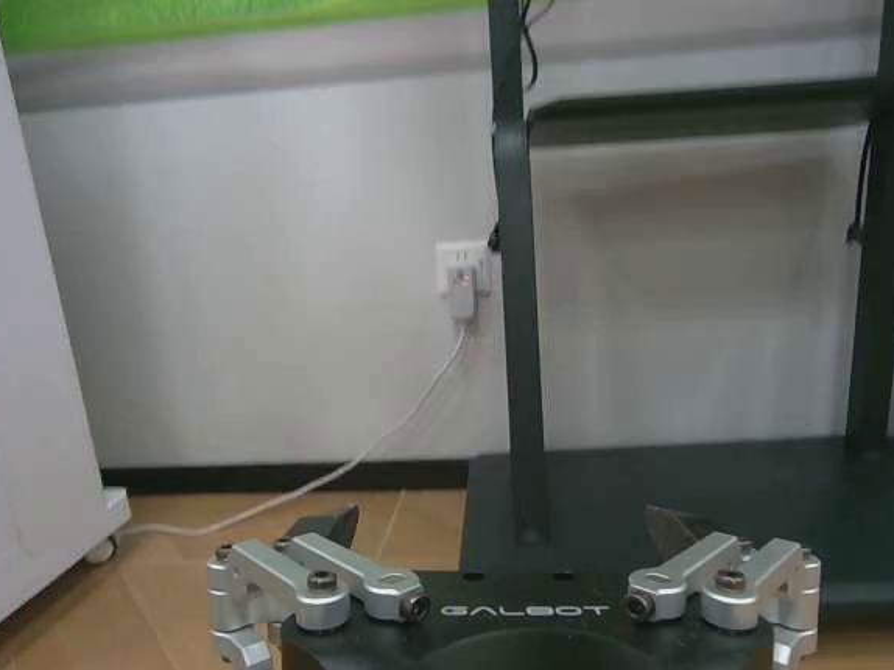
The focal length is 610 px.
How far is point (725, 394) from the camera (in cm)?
103.3
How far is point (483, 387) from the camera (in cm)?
106.2
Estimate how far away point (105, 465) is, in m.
1.158
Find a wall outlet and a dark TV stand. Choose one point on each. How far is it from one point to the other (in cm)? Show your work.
Wall outlet: pixel (455, 256), depth: about 100.2 cm
Dark TV stand: pixel (888, 514), depth: about 75.1 cm
Offset across the image: about 65.8 cm
Depth offset = 100.2 - 75.1 = 25.1 cm
Distance = sqrt(offset across the image^2 + depth offset^2) = sqrt(65.8^2 + 25.1^2) = 70.4 cm
